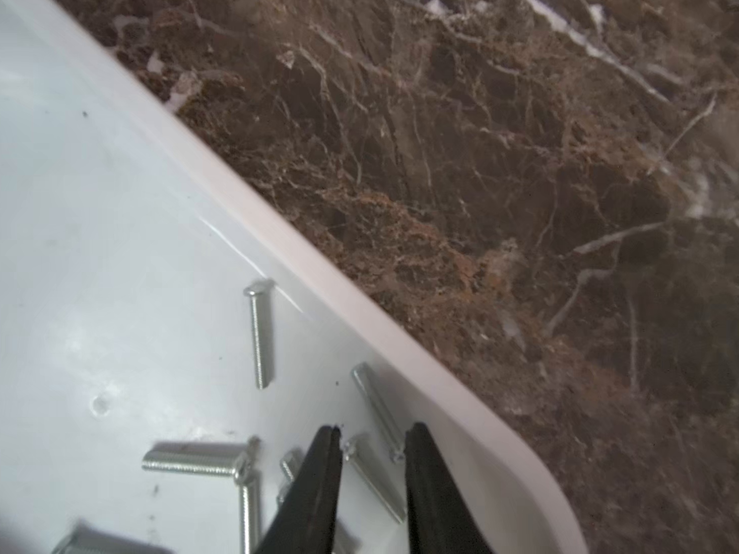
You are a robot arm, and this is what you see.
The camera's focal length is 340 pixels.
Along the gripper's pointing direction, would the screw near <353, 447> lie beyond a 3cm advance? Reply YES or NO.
NO.

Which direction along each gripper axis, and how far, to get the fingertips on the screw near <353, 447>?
0.6cm left, 2.4cm down and 1.7cm forward.

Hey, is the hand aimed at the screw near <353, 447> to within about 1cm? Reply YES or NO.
NO.

